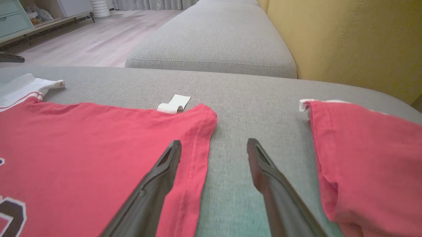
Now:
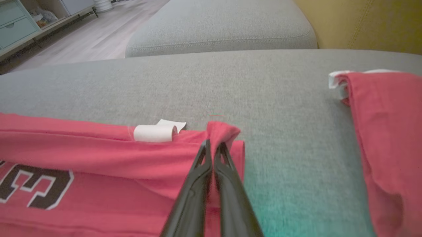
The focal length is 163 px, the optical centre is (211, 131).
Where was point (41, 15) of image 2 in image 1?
[36, 13]
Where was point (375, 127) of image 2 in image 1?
[325, 139]
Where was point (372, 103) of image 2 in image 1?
[325, 123]
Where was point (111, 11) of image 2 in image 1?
[109, 18]
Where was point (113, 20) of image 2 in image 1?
[110, 27]
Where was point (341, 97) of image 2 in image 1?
[308, 119]
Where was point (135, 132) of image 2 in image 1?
moved
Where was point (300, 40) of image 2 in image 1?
[283, 70]
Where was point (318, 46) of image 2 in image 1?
[297, 76]
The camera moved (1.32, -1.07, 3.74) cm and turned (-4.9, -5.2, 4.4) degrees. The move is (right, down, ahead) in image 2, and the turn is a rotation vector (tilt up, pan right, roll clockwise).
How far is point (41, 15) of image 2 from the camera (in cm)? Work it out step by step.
Match in image 1: (36, 13)
Lens distortion: too large to triangulate
Depth ≈ 174.6 cm
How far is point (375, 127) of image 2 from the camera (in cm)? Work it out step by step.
Match in image 1: (325, 139)
Lens distortion: too large to triangulate
Depth ≈ 10.0 cm
